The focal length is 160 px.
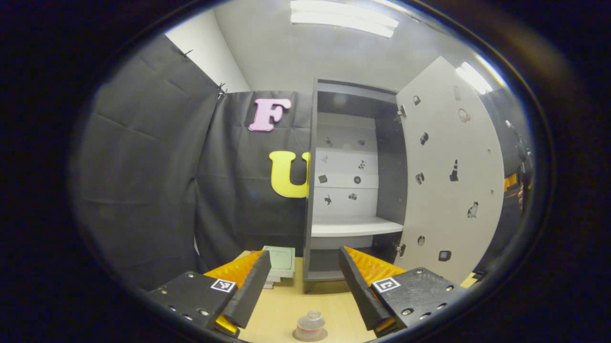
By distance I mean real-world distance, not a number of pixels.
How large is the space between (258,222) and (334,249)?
489 millimetres

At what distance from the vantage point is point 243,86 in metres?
2.203

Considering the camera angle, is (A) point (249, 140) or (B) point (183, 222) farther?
(A) point (249, 140)

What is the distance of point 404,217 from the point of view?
1.537ft

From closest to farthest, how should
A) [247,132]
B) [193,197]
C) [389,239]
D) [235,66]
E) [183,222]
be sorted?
[389,239]
[183,222]
[193,197]
[247,132]
[235,66]

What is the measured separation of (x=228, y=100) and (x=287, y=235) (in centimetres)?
124.0

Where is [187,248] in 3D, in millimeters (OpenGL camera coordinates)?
(-725, -533, -622)

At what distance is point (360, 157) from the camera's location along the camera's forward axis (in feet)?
2.514

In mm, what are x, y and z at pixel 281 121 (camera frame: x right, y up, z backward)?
(-158, 421, -1015)

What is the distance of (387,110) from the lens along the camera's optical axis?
612 mm

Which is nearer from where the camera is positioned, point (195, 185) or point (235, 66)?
point (195, 185)

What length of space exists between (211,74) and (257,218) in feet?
6.402

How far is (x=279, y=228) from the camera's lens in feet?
2.869

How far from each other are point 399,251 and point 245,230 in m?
0.862

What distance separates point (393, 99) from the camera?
1.732 feet

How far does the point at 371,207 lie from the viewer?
29.02 inches

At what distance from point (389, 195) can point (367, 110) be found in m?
0.490

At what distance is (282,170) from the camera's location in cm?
92.3

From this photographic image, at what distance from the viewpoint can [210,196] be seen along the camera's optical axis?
858 millimetres

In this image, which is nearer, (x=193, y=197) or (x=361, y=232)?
(x=361, y=232)

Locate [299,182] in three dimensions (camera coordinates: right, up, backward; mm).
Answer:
(-24, -58, -911)

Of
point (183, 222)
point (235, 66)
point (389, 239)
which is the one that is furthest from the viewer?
point (235, 66)

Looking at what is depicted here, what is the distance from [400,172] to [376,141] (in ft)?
1.030
